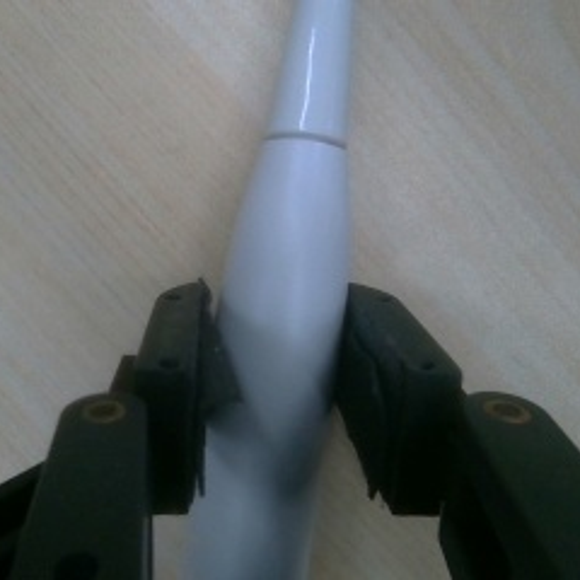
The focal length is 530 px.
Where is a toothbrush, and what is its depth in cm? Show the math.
Location: (286, 274)
Opposite edges: (224, 283), (344, 300)
Size in pixels = sqrt((344 - 224)^2 + (300 - 283)^2) = 121 px
Real size ≈ 2.0 cm
Depth = focal length * real size / size in pixels = 530 * 2.0 / 121 = 8.8 cm
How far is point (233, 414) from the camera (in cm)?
8.9
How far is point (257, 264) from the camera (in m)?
0.086
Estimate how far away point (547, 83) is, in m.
0.112
